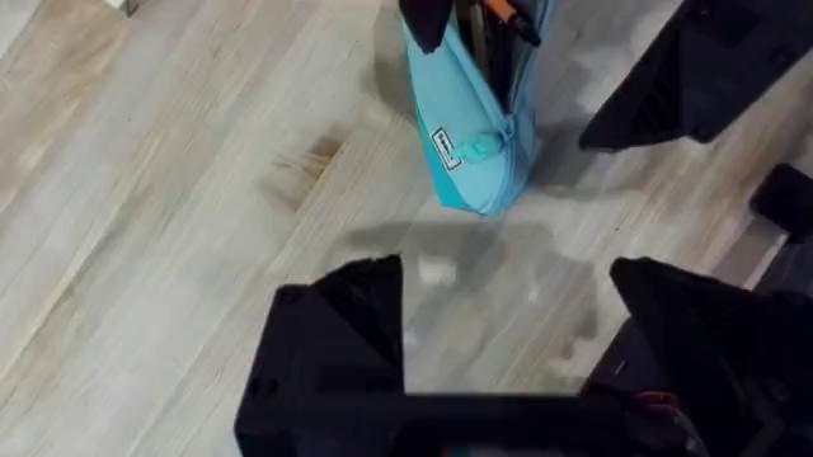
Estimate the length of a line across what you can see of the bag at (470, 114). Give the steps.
Physical size: about 11.8 cm
Endpoints: (470, 55), (470, 210)
Apparent size = 210 - 55 = 155 px
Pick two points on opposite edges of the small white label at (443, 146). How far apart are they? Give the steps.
Physical size: about 3.1 cm
Endpoints: (436, 131), (454, 166)
Apparent size = sqrt((454 - 436)^2 + (166 - 131)^2) = 39 px
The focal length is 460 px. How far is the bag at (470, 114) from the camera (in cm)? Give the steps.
Depth = focal length * physical size / apparent size = 460 * 11.8 / 155 = 35.0 cm
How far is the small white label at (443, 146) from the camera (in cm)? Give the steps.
Depth = focal length * physical size / apparent size = 460 * 3.1 / 39 = 36.6 cm
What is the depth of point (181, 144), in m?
0.421
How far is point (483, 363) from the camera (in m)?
0.395
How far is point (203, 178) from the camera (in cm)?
41.8
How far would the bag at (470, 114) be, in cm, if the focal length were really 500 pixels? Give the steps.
Depth = focal length * physical size / apparent size = 500 * 11.8 / 155 = 38.1 cm
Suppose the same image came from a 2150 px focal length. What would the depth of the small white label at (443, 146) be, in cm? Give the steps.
Depth = focal length * physical size / apparent size = 2150 * 3.1 / 39 = 170.9 cm
